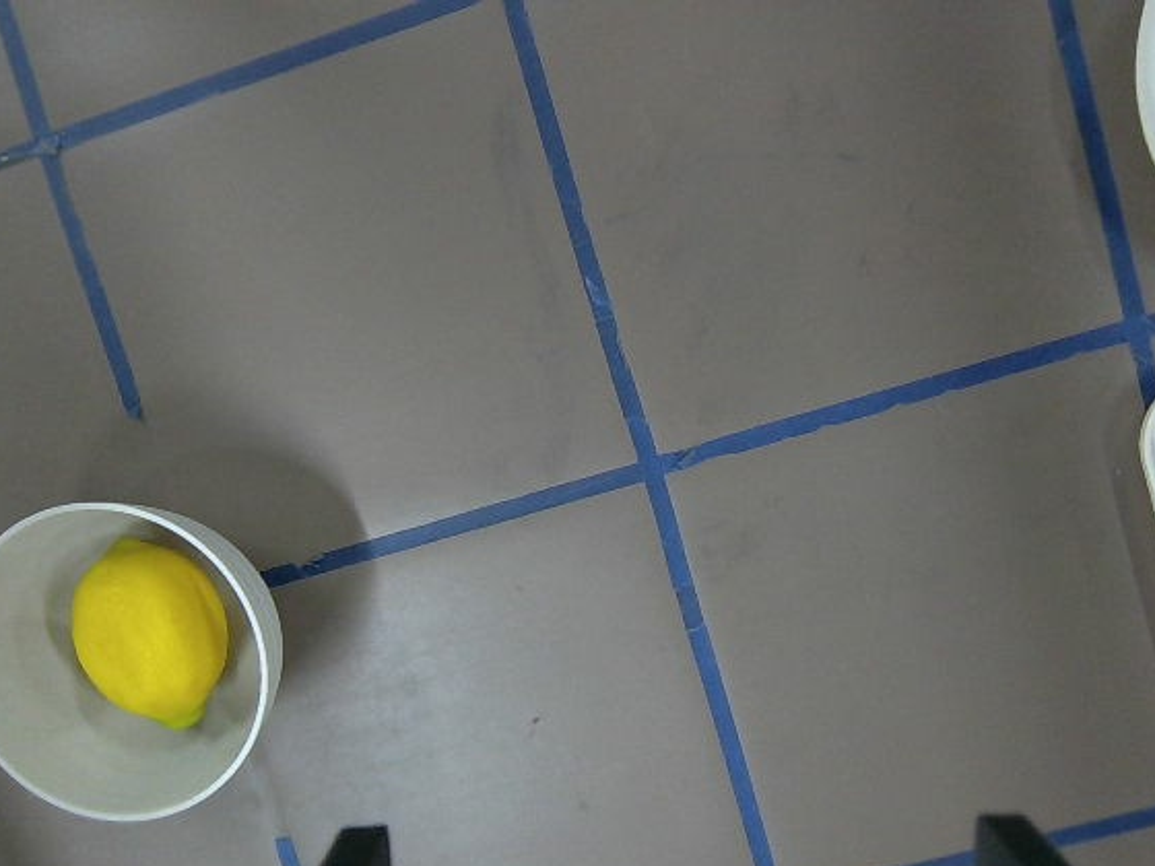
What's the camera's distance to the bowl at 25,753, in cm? Its depth is about 45.2 cm.
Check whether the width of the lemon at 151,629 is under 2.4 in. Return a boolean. False
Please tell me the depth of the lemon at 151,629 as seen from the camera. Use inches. Estimated at 17.3 in.
